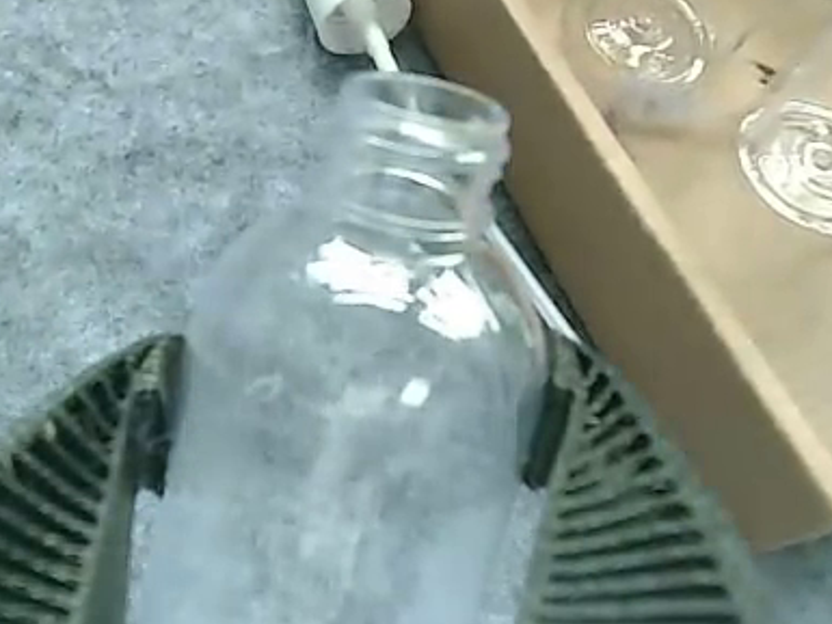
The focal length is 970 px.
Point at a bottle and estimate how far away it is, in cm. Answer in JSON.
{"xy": [366, 374], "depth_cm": 11.0}
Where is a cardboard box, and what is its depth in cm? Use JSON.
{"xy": [794, 353], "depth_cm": 20.8}
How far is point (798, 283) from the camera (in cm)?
21.6
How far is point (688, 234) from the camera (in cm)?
21.9
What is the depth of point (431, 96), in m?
0.115
